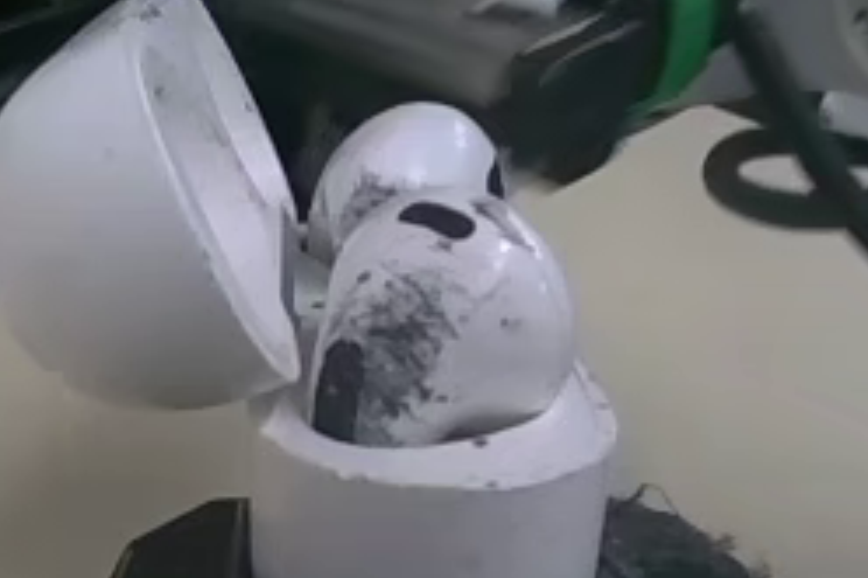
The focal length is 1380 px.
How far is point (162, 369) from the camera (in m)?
0.081
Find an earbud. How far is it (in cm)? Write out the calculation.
Location: (446, 338)
Edges: (323, 320), (572, 320)
Apparent span = 572 - 323 = 249 px
Physical span: about 1.3 cm
Distance from the camera = focal length * physical span / apparent span = 1380 * 1.3 / 249 = 7.2 cm
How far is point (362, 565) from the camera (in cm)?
7.3
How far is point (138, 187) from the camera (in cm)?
7.8
